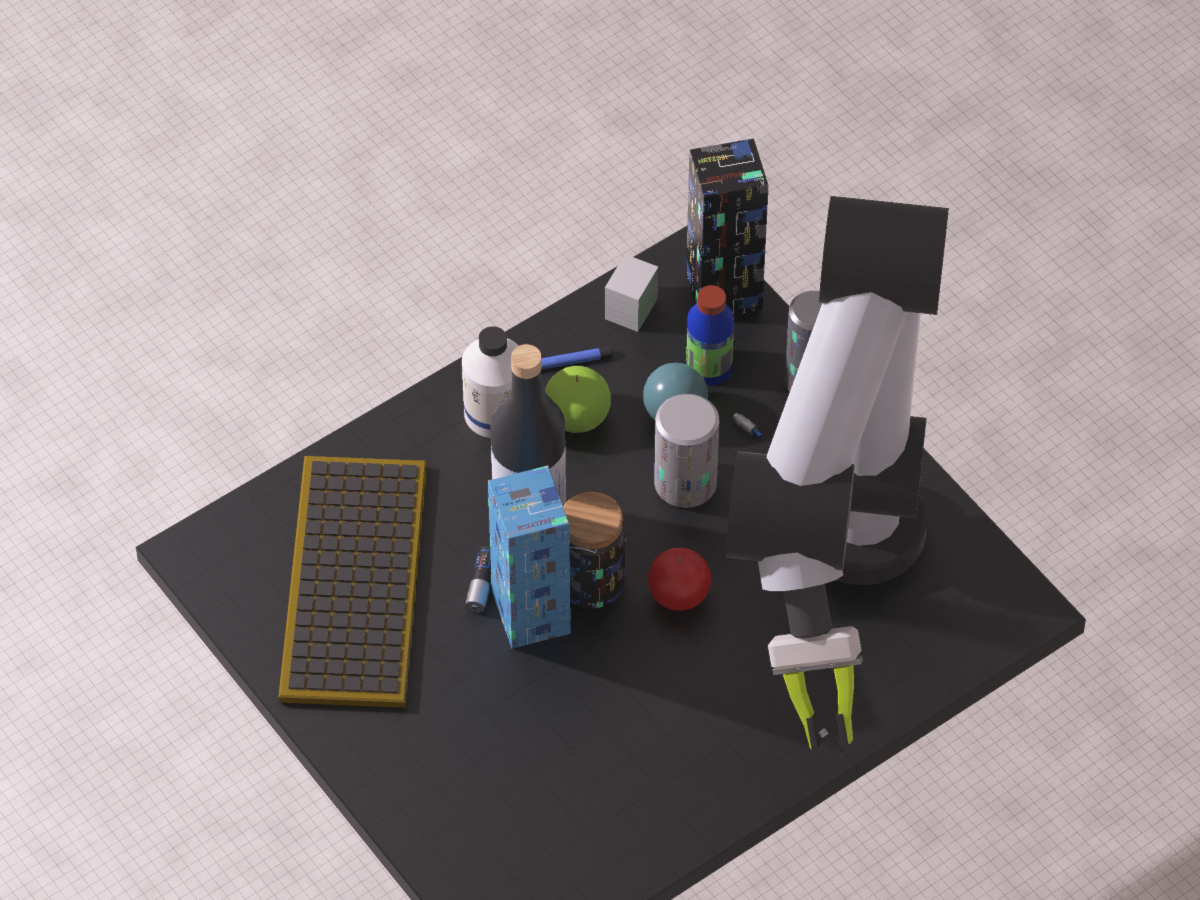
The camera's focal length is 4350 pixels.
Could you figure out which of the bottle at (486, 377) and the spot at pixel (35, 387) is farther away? The spot at pixel (35, 387)
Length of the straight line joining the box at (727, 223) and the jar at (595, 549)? Approximately 1.3 feet
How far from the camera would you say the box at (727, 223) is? Approximately 15.1 feet
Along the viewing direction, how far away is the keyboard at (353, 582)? Approximately 14.8 feet
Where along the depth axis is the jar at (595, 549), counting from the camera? Approximately 14.5 feet
